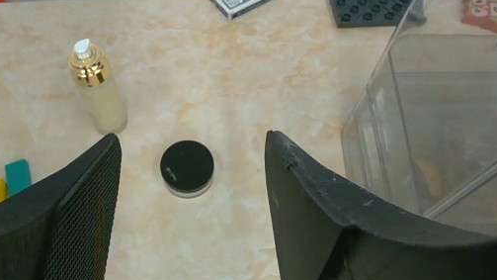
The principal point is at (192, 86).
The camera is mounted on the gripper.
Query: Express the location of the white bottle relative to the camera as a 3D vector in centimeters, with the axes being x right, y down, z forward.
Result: (-10.5, -1.8, 44.1)
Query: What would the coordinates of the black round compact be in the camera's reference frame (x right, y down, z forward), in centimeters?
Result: (-0.6, 9.0, 49.1)
